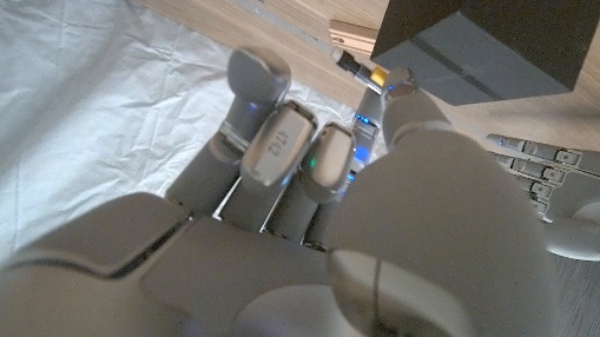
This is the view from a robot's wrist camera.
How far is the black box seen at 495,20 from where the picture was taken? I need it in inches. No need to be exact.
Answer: 5 in.
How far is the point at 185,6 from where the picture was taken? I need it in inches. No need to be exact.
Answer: 18 in.
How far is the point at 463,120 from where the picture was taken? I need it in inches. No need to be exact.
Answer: 18 in.
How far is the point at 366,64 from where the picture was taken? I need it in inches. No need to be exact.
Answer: 16 in.
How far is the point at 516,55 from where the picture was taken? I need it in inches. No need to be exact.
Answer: 5 in.
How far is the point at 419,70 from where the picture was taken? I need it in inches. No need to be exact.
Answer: 7 in.
